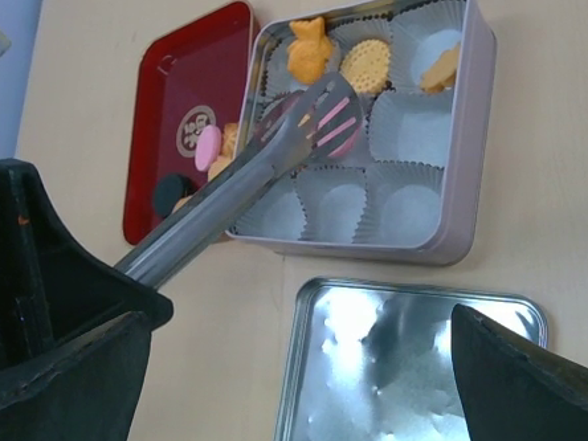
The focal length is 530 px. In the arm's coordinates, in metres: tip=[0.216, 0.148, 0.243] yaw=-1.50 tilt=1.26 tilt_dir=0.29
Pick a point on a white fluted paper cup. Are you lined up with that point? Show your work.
White fluted paper cup: at (409, 122)
Where the gripper would land if lowered vertically: (517, 377)
Gap right in the picture ≈ -0.047 m
Gap up in the picture ≈ 0.185 m
Picture right, in the arm's axes = (cos(yaw), sin(yaw)) = (cos(-1.50), sin(-1.50)) = (0.071, -0.997)
Picture up, in the arm's axes = (-sin(yaw), cos(yaw)) = (0.997, 0.071)
Move = gap right × picture right + gap up × picture up = -0.047 × (0.071, -0.997) + 0.185 × (0.997, 0.071) = (0.181, 0.060) m
New position = tip + move = (0.216, 0.148) + (0.181, 0.060) = (0.397, 0.208) m
Distance to move = √(0.181² + 0.060²) = 0.191 m
Lined up (within 0.02 m)? 0.191 ≥ 0.02, so no
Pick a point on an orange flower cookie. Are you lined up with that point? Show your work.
Orange flower cookie: at (309, 52)
Where the gripper would land if lowered vertically: (517, 377)
Gap right in the picture ≈ -0.114 m
Gap up in the picture ≈ 0.259 m
Picture right, in the arm's axes = (cos(yaw), sin(yaw)) = (cos(-1.50), sin(-1.50)) = (0.071, -0.997)
Picture up, in the arm's axes = (-sin(yaw), cos(yaw)) = (0.997, 0.071)
Move = gap right × picture right + gap up × picture up = -0.114 × (0.071, -0.997) + 0.259 × (0.997, 0.071) = (0.250, 0.132) m
New position = tip + move = (0.216, 0.148) + (0.250, 0.132) = (0.466, 0.280) m
Distance to move = √(0.250² + 0.132²) = 0.283 m
Lined up (within 0.02 m)? 0.283 ≥ 0.02, so no
